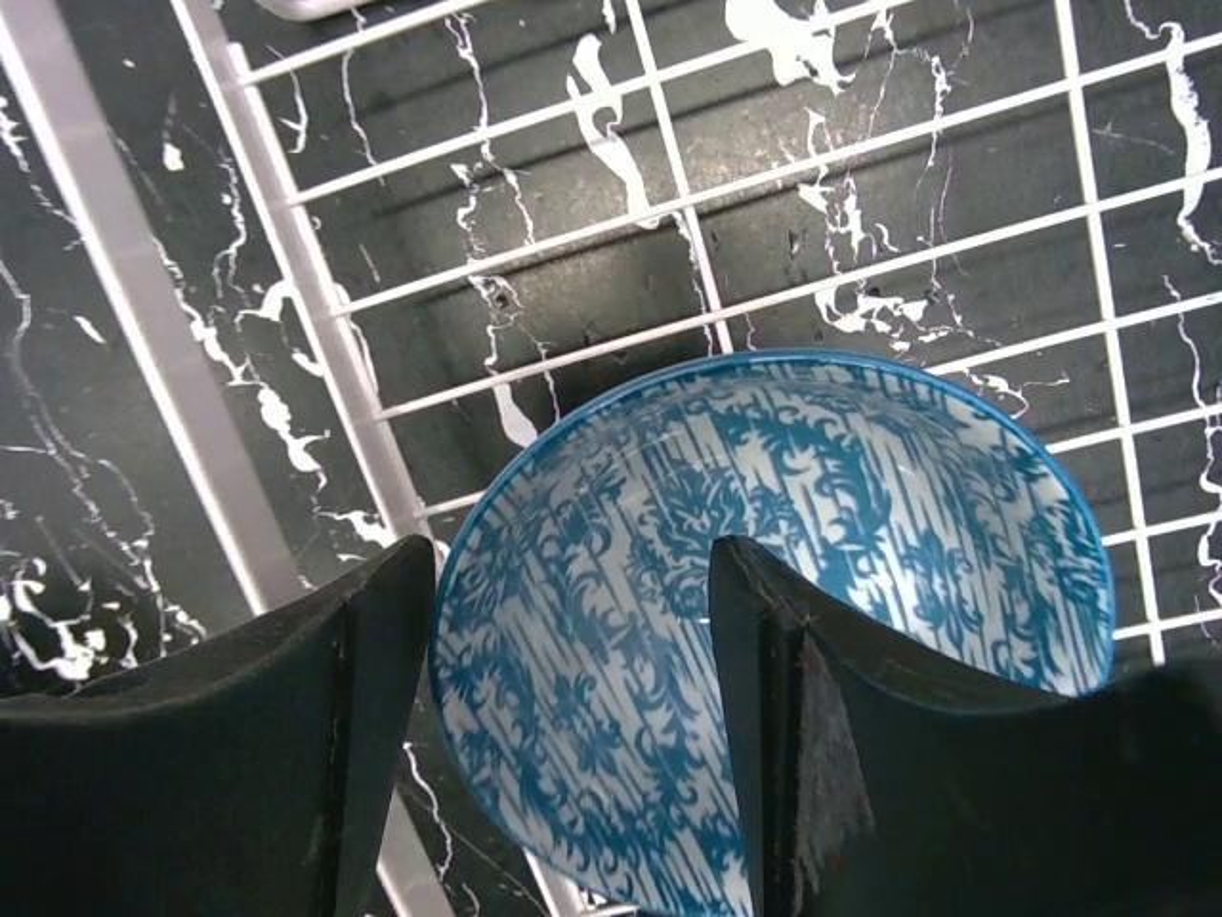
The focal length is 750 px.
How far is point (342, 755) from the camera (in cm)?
9.4
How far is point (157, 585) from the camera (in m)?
0.249
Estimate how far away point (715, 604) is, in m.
0.145
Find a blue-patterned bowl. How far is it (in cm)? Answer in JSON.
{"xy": [898, 488], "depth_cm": 15.6}
